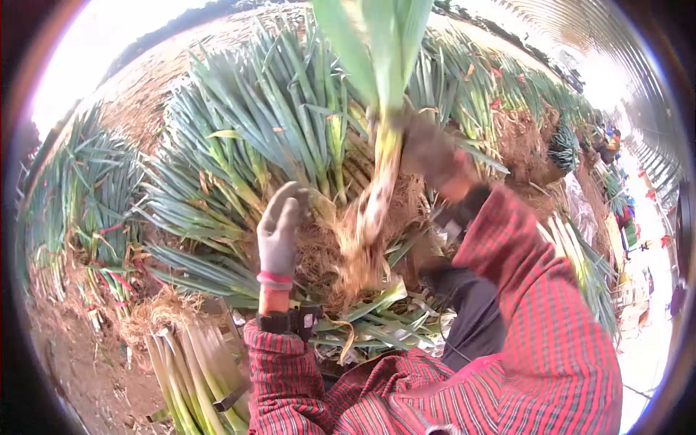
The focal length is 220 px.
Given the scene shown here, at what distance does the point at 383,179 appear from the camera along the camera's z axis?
1.046 feet

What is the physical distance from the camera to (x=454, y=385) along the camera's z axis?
0.250m

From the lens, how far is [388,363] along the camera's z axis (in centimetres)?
46.4

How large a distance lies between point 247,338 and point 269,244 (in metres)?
0.150

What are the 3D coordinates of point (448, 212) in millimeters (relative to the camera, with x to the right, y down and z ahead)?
(134, -27, 303)

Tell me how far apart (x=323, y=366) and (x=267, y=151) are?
0.797 m

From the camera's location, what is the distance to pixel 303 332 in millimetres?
332

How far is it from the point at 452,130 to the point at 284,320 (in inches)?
40.67

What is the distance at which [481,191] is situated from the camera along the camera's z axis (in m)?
0.288

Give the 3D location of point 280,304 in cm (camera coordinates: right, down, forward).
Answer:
(-11.4, 11.0, 31.3)

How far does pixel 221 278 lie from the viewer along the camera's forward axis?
73.6cm

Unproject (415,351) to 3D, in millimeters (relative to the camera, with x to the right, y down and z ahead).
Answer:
(167, 336, 542)

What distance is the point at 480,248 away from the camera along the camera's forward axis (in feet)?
0.895

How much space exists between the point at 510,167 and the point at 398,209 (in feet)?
3.100

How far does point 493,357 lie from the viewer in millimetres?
274

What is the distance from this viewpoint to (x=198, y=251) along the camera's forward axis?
0.730m

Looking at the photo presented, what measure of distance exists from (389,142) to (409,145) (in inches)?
1.35
